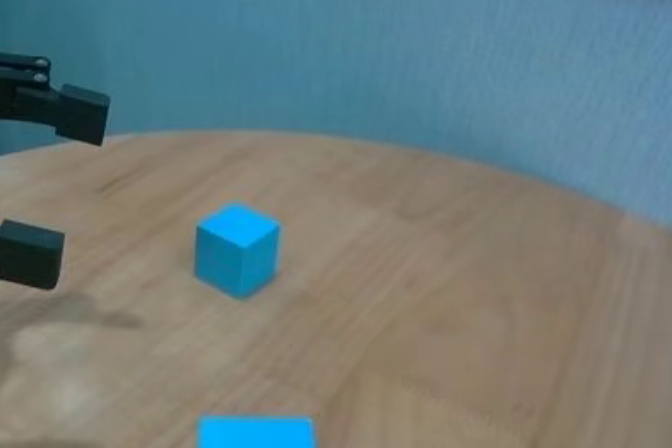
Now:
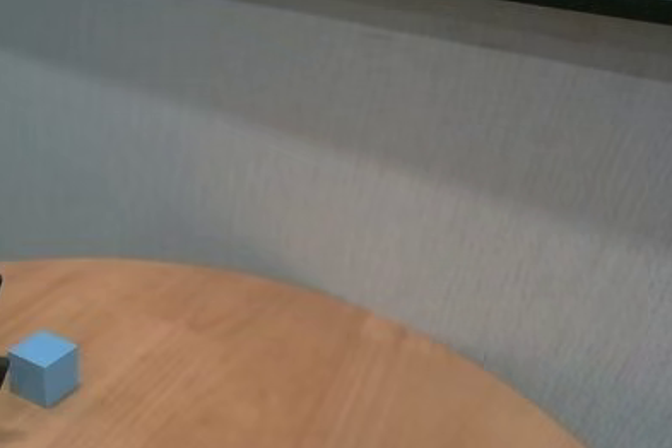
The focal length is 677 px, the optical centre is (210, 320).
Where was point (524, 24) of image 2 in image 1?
out of view
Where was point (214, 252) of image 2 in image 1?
[412, 132]
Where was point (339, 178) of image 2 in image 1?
[610, 29]
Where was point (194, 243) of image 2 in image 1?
[385, 121]
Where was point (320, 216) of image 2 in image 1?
[571, 83]
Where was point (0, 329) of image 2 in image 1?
[174, 204]
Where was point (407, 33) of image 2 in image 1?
out of view
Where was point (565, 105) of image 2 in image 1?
out of view
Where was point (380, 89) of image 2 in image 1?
out of view
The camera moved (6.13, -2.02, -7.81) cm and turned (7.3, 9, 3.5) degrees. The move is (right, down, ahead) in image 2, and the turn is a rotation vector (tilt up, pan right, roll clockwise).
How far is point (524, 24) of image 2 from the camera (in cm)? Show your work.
Same point in image 1: out of view, so can't triangulate
Depth by eye ≈ 40.6 cm
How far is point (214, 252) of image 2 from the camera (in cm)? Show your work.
Same point in image 1: (412, 132)
Lens distortion: small
With the camera's turn undone = (412, 132) rotated by (-7.3, -9, -3.5) degrees = (288, 219)
Disparity in x = 288 - 214 = 74 px
Pixels from centre = 288 - 210 = 78 px
Depth = (focal length × move right - pixels from centre × move ahead) / disparity = (677 × 6.13 - 78 × (-7.81)) / 74 = (4150.01 - (-609.18)) / 74 = 4759.19 / 74 = 64.3 cm
